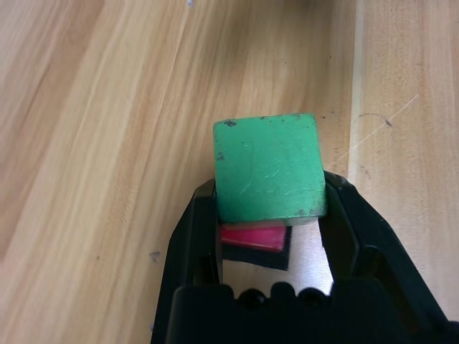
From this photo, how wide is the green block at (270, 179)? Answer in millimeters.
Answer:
41 mm
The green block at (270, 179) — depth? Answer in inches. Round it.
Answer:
4 in
